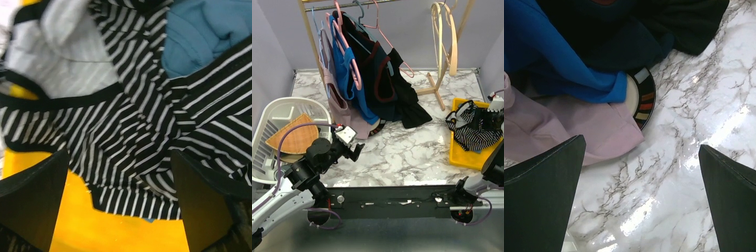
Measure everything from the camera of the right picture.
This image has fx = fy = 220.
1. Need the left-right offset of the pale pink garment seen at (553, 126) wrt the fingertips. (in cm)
left: 14.1 cm
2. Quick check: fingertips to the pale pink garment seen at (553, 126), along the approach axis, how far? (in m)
approximately 0.129 m
